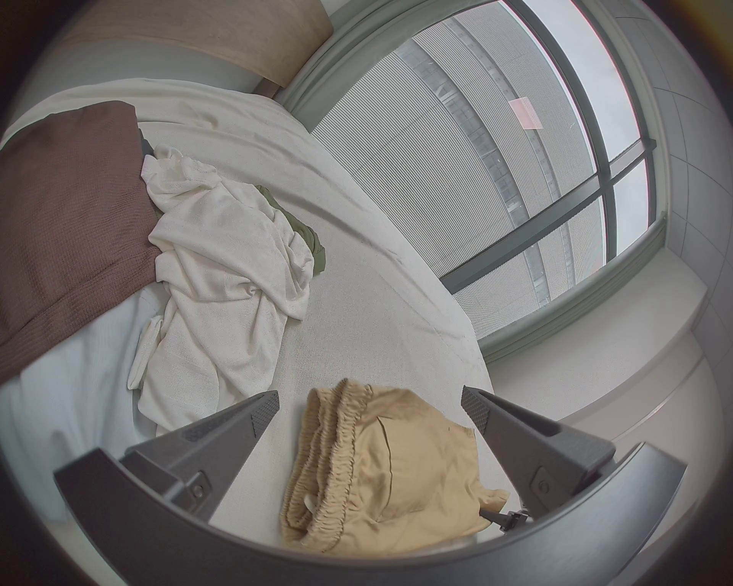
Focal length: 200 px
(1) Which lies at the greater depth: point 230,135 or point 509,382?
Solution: Point 509,382 is more distant.
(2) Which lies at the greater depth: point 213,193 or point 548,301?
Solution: Point 548,301 is more distant.
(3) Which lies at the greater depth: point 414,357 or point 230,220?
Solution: Point 414,357 is more distant.
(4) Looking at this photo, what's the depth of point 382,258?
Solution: It's 56.7 cm away.
